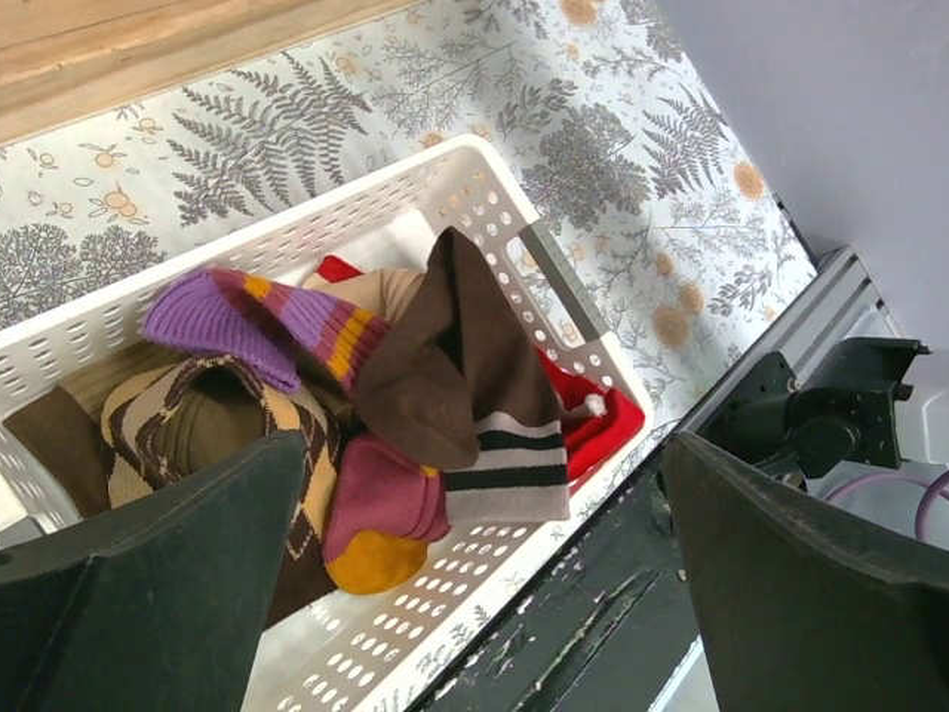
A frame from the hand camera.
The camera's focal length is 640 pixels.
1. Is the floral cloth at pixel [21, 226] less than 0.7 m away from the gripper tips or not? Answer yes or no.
Yes.
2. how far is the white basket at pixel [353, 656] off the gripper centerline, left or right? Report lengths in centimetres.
Roughly 6.8 cm to the left.
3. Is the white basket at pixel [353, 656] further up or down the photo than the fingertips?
The white basket at pixel [353, 656] is further down in the photo.
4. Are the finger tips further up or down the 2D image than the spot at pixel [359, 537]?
In the 2D image, the finger tips appear further up.
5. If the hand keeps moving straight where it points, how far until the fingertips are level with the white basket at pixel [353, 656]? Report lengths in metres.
Approx. 0.010 m.
